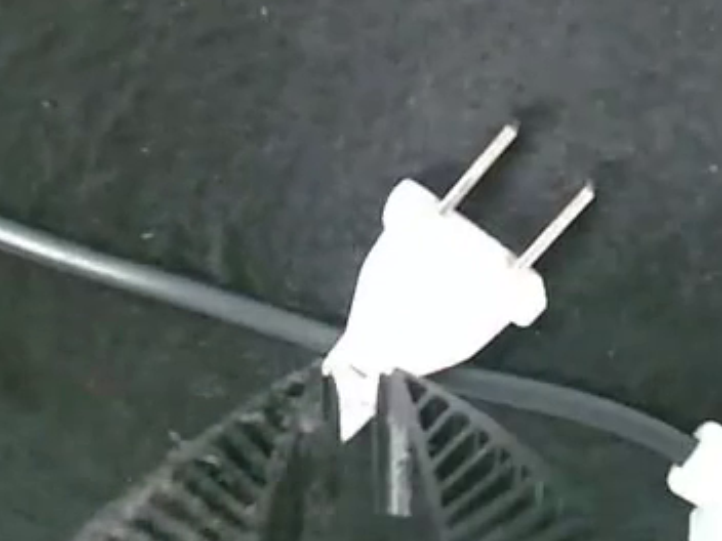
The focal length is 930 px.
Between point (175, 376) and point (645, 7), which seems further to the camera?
point (175, 376)

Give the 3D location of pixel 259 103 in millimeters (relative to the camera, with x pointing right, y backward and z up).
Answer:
(-14, -126, 22)

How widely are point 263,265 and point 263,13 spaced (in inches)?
1.38

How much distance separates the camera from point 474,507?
0.103 m

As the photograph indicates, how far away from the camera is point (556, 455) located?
13.9 centimetres

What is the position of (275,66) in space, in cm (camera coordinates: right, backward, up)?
(-1.1, -12.4, 2.7)

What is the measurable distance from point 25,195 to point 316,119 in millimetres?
43

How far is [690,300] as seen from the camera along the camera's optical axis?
0.128 m

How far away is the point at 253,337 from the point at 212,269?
0.039 ft

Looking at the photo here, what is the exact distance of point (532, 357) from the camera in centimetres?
13.4

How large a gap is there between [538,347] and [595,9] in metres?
0.048

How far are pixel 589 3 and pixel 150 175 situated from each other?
0.063 meters

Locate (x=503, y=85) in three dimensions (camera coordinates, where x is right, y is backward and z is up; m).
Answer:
(0.019, -0.121, 0.024)

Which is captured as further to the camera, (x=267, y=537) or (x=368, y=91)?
(x=368, y=91)

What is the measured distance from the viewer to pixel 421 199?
0.417ft

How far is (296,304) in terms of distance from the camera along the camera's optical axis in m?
0.136

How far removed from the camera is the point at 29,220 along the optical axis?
13.6 centimetres

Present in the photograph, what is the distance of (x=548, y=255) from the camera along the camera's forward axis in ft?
0.421

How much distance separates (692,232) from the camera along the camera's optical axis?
125 mm

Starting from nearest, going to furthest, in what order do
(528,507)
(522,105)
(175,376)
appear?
(528,507) < (522,105) < (175,376)

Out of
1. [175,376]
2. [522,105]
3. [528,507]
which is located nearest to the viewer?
[528,507]

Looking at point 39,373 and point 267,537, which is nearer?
point 267,537
